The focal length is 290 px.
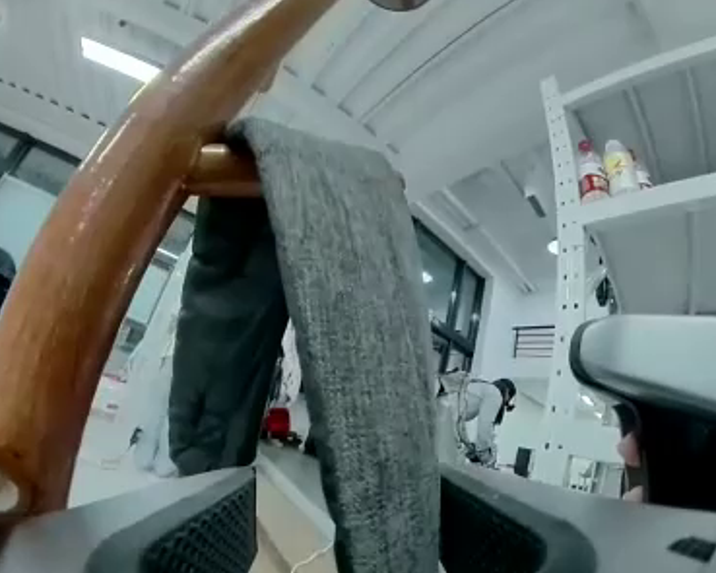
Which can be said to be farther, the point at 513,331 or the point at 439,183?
the point at 513,331

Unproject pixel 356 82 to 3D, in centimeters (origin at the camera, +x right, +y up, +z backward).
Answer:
(-0.4, 141.9, -187.7)

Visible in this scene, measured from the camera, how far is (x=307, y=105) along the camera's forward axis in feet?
6.347

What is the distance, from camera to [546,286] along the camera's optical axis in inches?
237.21

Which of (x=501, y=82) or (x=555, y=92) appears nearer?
(x=555, y=92)

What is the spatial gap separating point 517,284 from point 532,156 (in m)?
3.517

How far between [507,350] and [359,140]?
565.6 centimetres

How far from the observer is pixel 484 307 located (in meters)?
6.162

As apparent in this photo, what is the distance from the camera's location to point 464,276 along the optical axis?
19.734 ft

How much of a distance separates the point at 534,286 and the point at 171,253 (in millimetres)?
6881

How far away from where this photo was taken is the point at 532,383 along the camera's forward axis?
540.6 centimetres

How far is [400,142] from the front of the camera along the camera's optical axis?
2254mm

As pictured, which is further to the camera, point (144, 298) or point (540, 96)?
point (144, 298)

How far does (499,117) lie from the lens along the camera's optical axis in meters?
1.786

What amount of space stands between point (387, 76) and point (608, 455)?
2.218m

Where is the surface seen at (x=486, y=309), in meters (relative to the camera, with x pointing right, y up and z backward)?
(2.793, -0.462, -6.140)

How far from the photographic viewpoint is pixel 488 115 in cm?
180.9

